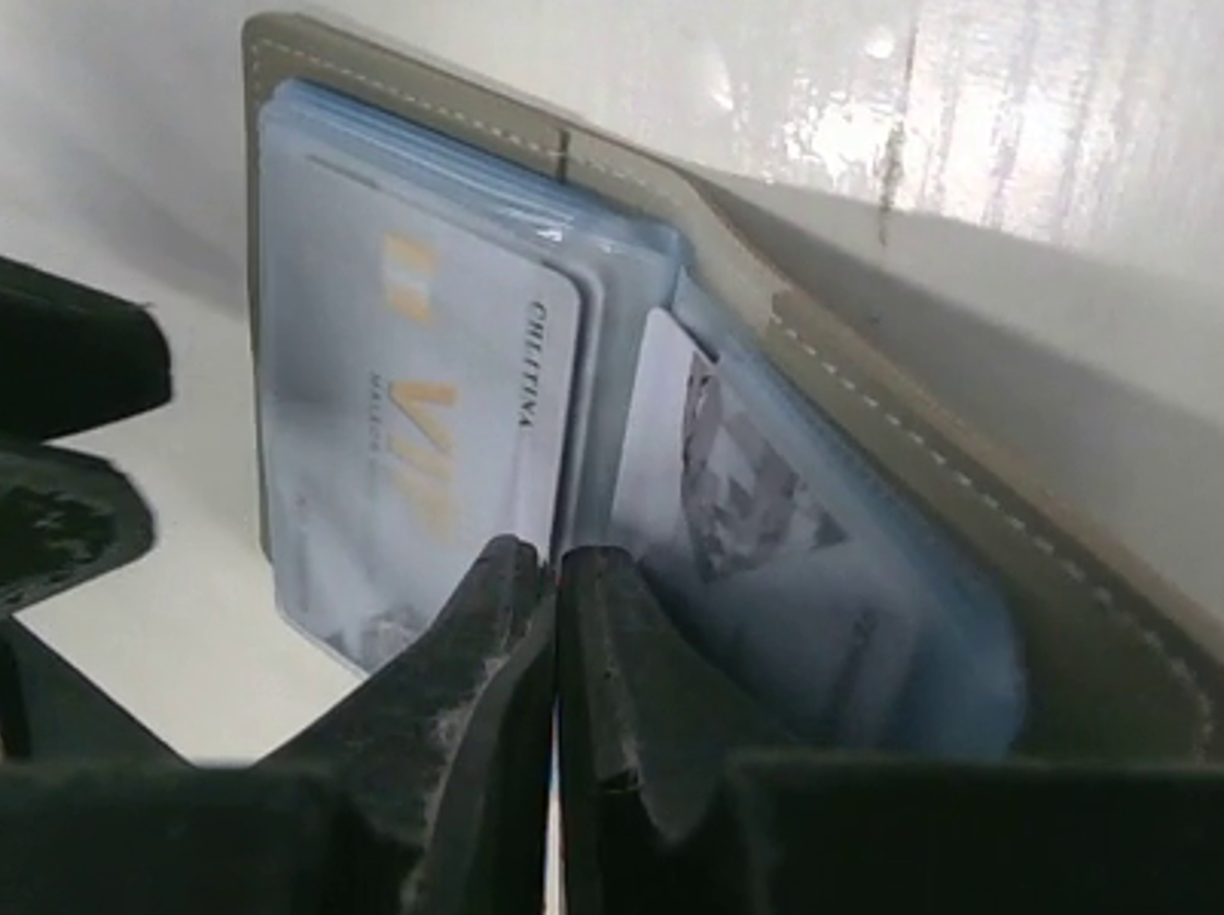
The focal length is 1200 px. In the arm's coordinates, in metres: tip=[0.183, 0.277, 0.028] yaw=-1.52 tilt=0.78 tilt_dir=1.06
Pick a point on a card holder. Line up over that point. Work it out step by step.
Card holder: at (1130, 675)
Where the gripper would land: (650, 502)
Gap right in the picture ≈ 0.065 m
Gap up in the picture ≈ 0.011 m (measured parallel to the ground, though from here the point appears below the landing spot)
Picture right, in the arm's axes = (cos(yaw), sin(yaw)) = (cos(-1.52), sin(-1.52)) = (0.051, -0.999)
Picture up, in the arm's axes = (-sin(yaw), cos(yaw)) = (0.999, 0.051)
Move = gap right * picture right + gap up * picture up = 0.065 * (0.051, -0.999) + 0.011 * (0.999, 0.051) = (0.014, -0.064) m
New position = tip + move = (0.183, 0.277) + (0.014, -0.064) = (0.197, 0.213) m
Distance to move = sqrt(0.014^2 + (-0.064)^2) = 0.066 m
Already lined up (within 0.02 m)? 0.066 >= 0.02, so no
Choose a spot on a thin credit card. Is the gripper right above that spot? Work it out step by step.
Thin credit card: at (419, 346)
Where the gripper would land: (650, 502)
Gap right in the picture ≈ -0.029 m
Gap up in the picture ≈ 0.019 m
Picture right, in the arm's axes = (cos(yaw), sin(yaw)) = (cos(-1.52), sin(-1.52)) = (0.051, -0.999)
Picture up, in the arm's axes = (-sin(yaw), cos(yaw)) = (0.999, 0.051)
Move = gap right * picture right + gap up * picture up = -0.029 * (0.051, -0.999) + 0.019 * (0.999, 0.051) = (0.018, 0.030) m
New position = tip + move = (0.183, 0.277) + (0.018, 0.030) = (0.201, 0.307) m
Distance to move = sqrt(0.018^2 + 0.030^2) = 0.035 m
Lined up (within 0.02 m)? 0.035 >= 0.02, so no
